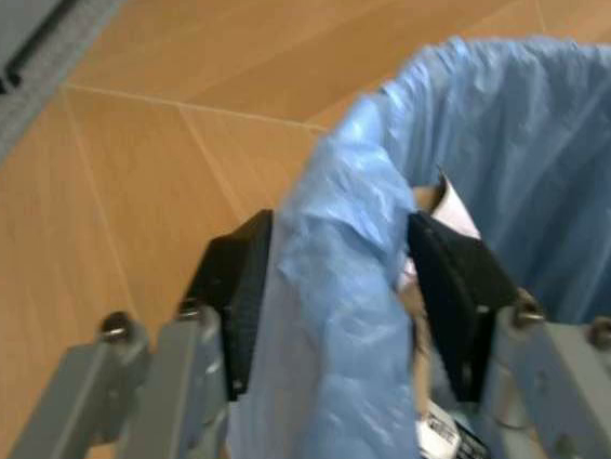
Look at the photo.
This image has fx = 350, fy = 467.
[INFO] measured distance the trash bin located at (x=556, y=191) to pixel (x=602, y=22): 67.7 centimetres
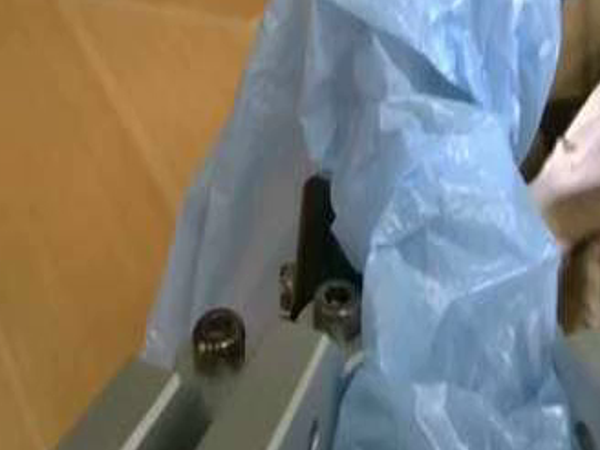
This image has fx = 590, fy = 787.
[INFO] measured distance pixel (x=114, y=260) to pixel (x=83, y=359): 6.2 centimetres
